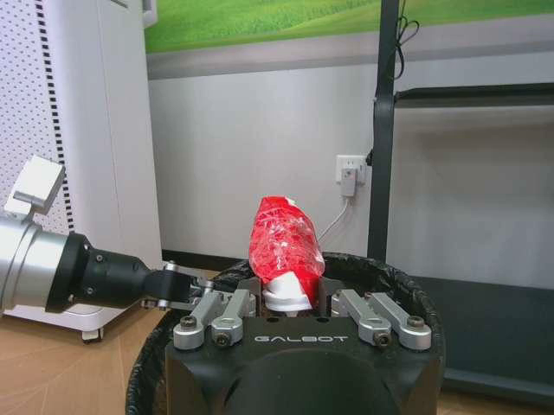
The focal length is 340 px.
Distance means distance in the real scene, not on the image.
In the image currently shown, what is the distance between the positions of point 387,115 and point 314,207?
0.427m

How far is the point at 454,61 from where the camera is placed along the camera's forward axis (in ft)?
2.899

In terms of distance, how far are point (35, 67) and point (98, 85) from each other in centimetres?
11.6

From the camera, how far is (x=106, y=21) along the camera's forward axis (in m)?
0.756

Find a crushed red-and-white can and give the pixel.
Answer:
(285, 246)

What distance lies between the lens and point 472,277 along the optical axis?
0.988 m

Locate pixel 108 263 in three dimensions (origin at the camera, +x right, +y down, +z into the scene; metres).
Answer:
(-0.144, 0.046, 0.295)

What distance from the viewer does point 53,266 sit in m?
0.266

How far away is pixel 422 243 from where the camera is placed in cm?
101.2

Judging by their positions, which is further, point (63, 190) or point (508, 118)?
point (508, 118)

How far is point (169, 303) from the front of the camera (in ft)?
0.981

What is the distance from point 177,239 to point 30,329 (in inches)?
20.69

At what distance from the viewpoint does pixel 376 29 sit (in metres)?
0.924

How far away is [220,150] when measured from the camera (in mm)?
1150

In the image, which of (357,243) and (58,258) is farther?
(357,243)

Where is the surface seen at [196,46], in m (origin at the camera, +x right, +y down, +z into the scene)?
(-0.248, -0.534, 1.094)

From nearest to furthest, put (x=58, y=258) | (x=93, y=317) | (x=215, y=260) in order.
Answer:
(x=58, y=258)
(x=93, y=317)
(x=215, y=260)

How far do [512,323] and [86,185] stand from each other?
99.3cm
